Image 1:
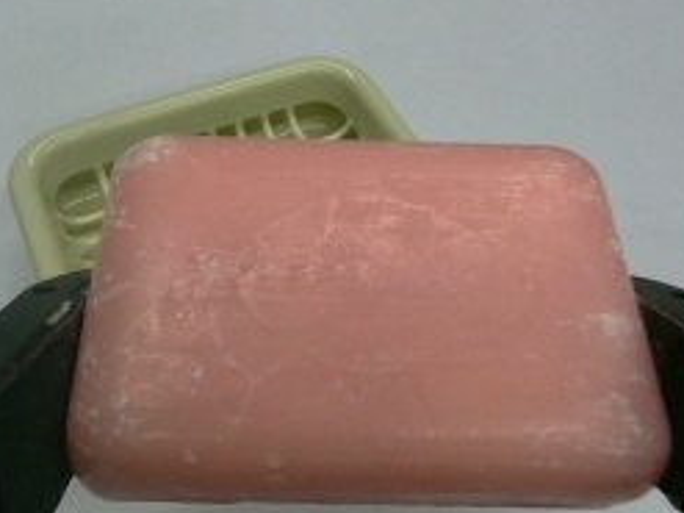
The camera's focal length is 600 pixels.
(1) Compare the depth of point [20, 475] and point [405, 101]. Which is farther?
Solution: Point [405, 101]
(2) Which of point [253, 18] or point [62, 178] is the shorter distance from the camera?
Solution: Point [62, 178]
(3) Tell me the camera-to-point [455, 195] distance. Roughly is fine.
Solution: Approximately 86 millimeters
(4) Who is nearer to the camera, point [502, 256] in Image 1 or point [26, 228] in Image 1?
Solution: Point [502, 256] in Image 1
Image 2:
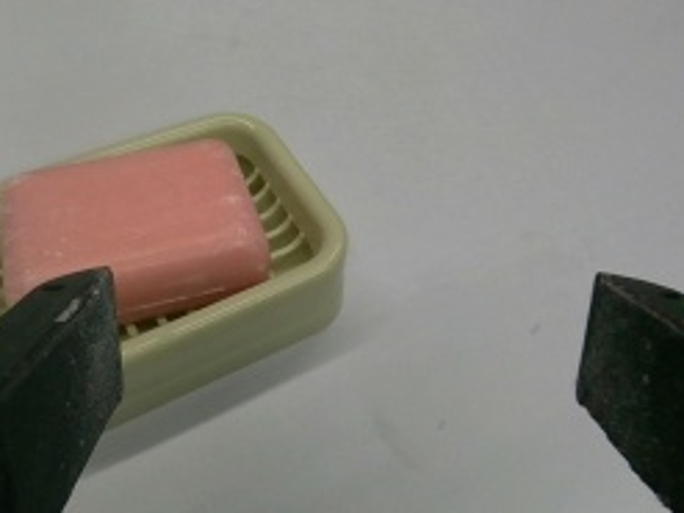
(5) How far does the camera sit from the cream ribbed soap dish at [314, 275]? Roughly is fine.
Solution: Approximately 187 millimeters
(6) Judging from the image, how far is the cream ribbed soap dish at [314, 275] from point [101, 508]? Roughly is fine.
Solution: Approximately 93 millimeters
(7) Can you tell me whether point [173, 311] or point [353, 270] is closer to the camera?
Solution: Point [173, 311]
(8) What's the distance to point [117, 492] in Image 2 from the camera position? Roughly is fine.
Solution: Approximately 171 millimeters
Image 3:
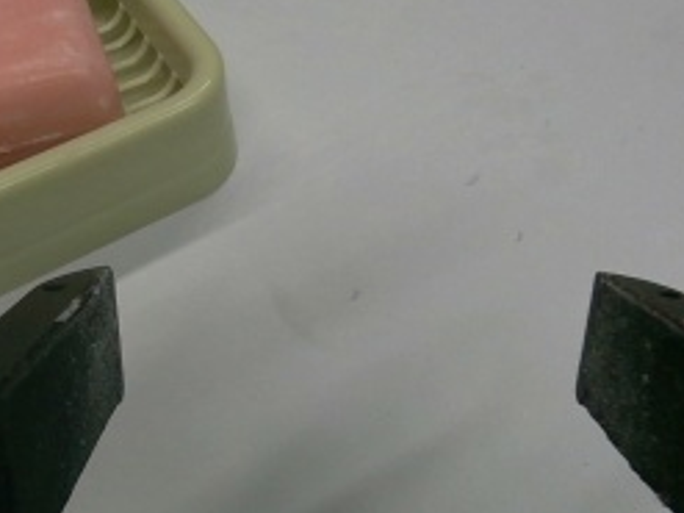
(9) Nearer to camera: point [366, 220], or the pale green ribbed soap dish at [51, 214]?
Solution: The pale green ribbed soap dish at [51, 214]
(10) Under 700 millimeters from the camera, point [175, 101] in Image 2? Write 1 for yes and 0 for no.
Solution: 1
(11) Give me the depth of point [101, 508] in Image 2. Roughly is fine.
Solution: Approximately 168 millimeters
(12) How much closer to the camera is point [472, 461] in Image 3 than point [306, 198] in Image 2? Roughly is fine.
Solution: 66 millimeters
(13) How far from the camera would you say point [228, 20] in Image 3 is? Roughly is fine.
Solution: Approximately 210 millimeters
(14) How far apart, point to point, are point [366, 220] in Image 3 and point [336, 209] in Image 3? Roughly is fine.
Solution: Approximately 9 millimeters
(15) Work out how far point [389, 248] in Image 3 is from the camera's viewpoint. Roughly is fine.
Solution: Approximately 167 millimeters
